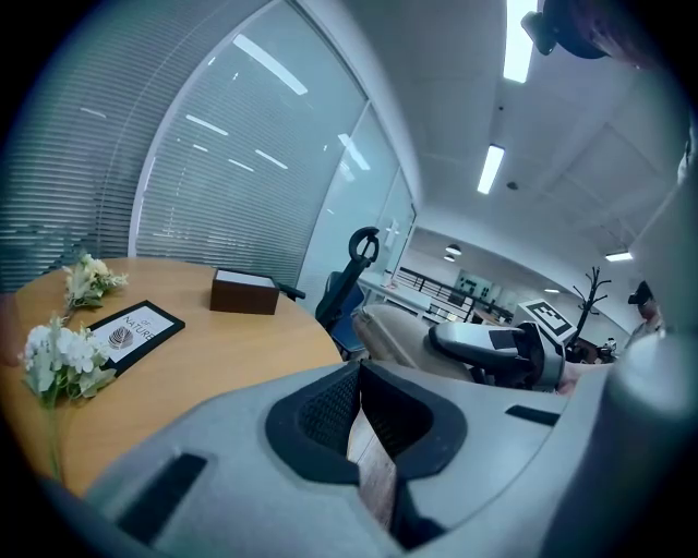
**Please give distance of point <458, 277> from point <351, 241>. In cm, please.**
471.7 cm

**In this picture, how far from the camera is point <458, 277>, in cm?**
426.3 cm

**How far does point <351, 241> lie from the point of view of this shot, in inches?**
25.1 in

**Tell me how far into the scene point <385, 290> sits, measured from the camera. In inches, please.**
65.0 in

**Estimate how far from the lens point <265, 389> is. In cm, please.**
6.7 cm

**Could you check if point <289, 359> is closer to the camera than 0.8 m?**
yes

